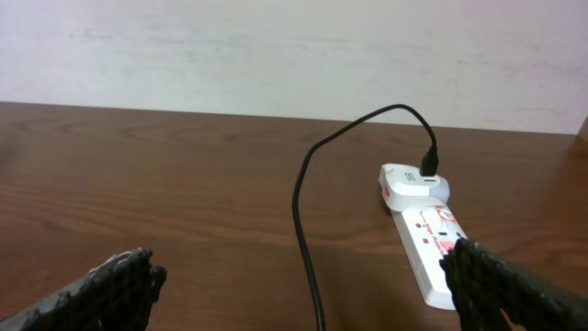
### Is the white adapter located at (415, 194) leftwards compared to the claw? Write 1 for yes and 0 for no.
0

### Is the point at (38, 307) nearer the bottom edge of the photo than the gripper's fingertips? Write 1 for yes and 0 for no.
1

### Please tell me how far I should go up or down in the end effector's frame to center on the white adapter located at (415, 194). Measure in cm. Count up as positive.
-10.6

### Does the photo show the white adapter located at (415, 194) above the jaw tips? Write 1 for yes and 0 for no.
1

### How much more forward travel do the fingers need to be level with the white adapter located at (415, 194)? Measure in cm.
23.2

